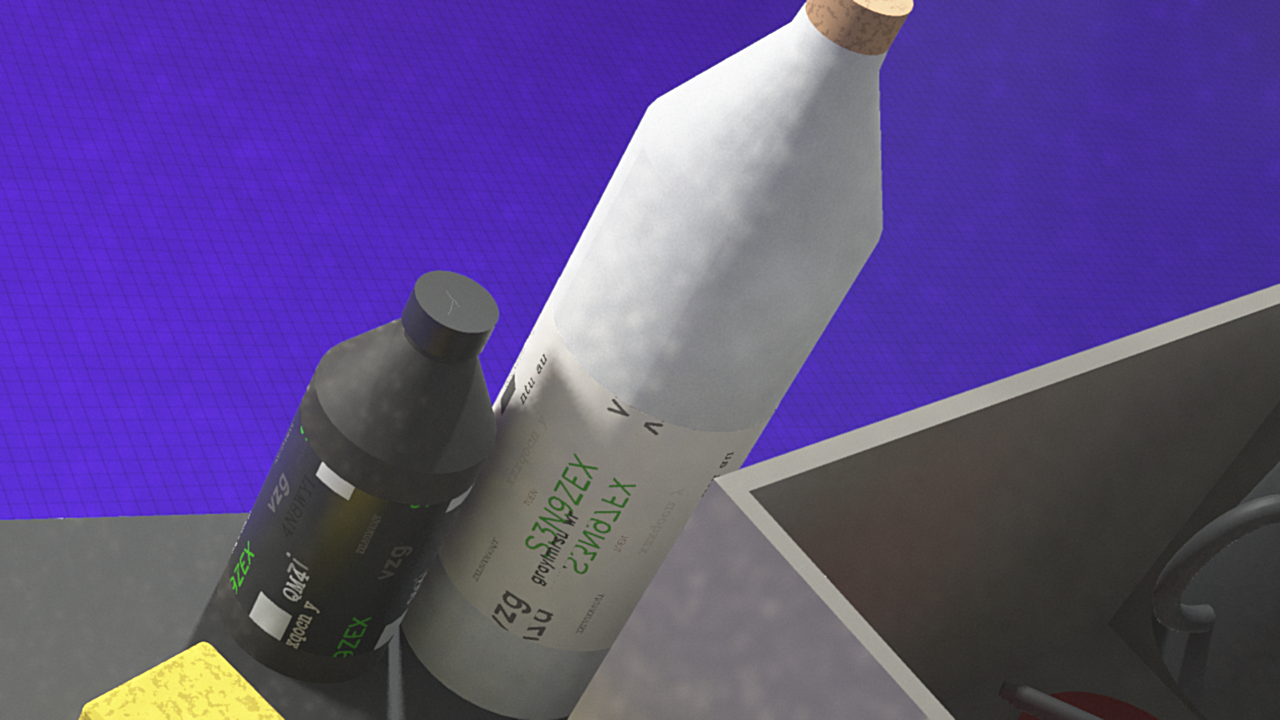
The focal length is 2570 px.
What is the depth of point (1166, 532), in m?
1.09
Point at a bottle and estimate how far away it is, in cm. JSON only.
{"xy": [660, 355], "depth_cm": 84.5}
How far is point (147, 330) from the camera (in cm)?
197.9
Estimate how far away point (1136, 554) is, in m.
1.09
